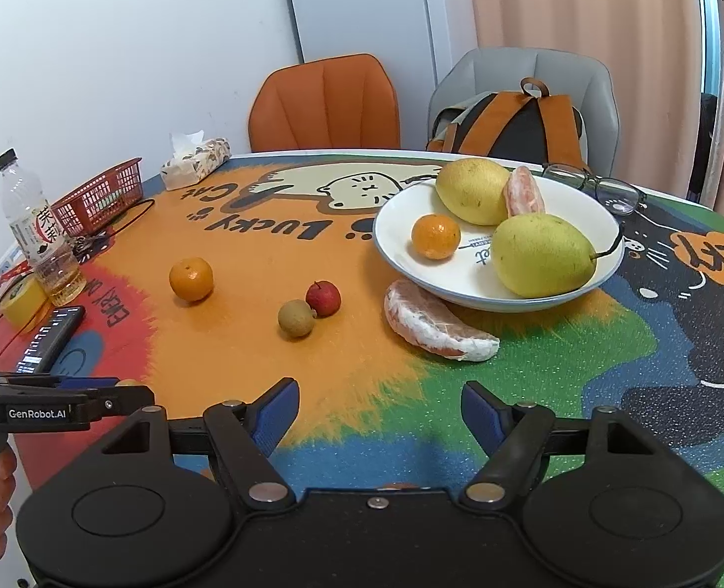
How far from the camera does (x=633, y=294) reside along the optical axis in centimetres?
23.9

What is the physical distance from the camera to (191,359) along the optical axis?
26.8cm

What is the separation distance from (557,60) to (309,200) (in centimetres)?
69.0

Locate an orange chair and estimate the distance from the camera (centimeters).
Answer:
(324, 102), 107.2 centimeters

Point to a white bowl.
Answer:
(397,247)

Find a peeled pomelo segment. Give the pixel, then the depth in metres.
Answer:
(524,192), 0.271 metres

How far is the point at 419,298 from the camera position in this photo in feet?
0.824

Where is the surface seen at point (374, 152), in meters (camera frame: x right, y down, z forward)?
(0.019, -0.232, 0.577)

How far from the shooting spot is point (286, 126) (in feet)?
3.567

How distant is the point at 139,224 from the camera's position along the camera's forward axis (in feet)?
1.780

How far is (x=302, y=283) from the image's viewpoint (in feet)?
1.054

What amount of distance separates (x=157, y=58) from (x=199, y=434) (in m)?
1.048

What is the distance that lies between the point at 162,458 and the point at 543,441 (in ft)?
0.277

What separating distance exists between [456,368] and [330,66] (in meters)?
1.138

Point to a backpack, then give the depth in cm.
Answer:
(516,117), 65.7 cm

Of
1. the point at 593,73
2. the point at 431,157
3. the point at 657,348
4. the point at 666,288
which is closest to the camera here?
the point at 657,348

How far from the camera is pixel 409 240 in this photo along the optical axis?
1.019 ft

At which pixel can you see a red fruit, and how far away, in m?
(323, 297), 0.272 m

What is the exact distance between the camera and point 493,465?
6.5 centimetres

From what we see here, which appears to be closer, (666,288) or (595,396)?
(595,396)

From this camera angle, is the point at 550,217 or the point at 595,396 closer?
the point at 595,396

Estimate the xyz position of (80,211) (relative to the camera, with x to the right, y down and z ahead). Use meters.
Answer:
(-0.512, -0.149, 0.516)
